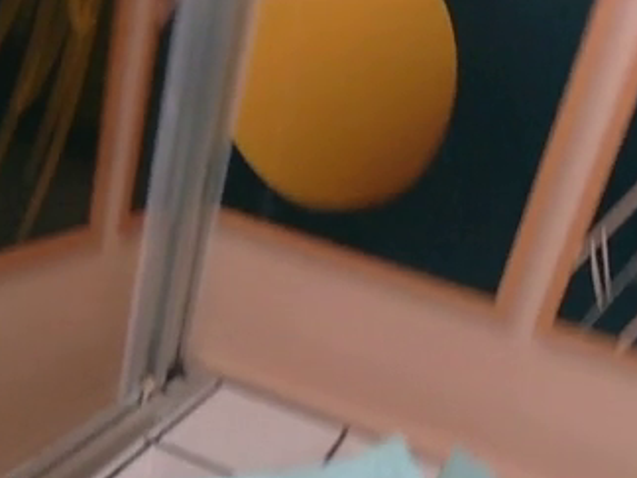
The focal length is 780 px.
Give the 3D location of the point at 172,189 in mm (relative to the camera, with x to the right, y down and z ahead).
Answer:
(-102, -33, 558)

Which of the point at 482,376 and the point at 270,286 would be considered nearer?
the point at 482,376

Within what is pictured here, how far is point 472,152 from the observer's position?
521 mm

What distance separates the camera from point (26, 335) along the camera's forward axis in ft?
1.501

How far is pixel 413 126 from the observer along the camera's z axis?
53.1cm

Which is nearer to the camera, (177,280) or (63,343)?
(63,343)

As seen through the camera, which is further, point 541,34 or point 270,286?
point 270,286

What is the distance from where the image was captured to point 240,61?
556 mm

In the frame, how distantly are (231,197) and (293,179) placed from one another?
0.052m

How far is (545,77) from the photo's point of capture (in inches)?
19.60

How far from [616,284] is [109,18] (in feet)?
1.159

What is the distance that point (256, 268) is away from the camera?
0.588 meters

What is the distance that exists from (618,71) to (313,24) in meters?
0.201

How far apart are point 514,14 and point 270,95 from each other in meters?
0.173

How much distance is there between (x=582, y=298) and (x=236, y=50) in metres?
0.289

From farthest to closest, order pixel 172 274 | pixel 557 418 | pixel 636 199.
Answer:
pixel 172 274, pixel 557 418, pixel 636 199

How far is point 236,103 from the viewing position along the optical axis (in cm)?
56.6

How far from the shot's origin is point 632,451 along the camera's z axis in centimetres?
51.8

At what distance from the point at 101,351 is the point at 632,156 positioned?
14.87 inches

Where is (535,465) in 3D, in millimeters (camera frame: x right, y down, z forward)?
(157, 163, 542)

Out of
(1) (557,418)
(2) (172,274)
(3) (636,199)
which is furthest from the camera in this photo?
(2) (172,274)

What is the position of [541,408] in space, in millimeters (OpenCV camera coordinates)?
(158, 119, 534)

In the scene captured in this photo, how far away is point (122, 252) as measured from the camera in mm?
545
